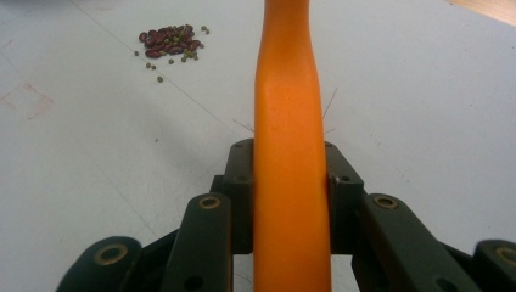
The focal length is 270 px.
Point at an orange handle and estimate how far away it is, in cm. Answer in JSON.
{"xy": [291, 220], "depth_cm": 7.6}
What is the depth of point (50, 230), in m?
0.176
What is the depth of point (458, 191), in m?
0.190
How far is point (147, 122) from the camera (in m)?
0.221
